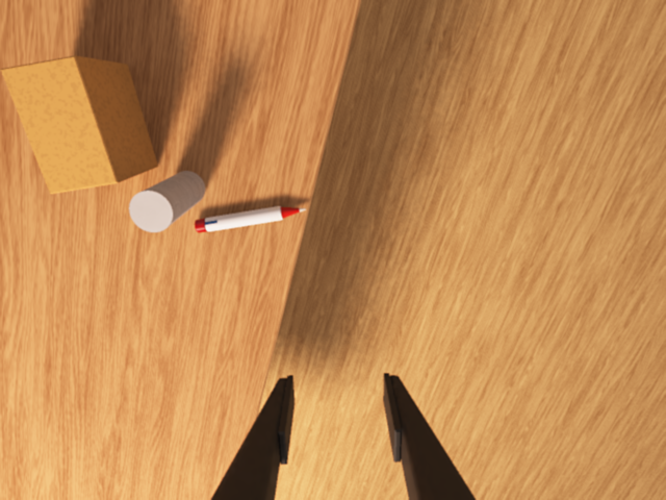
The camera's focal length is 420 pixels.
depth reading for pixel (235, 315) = 16.6 inches.
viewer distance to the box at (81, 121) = 11.1 inches.
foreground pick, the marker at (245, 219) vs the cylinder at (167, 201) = The cylinder.
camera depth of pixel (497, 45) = 42.1 inches.
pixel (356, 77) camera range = 43.0 inches.
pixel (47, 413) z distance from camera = 18.2 inches.
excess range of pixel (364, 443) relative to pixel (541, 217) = 11.4 inches.
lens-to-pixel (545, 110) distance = 44.3 inches.
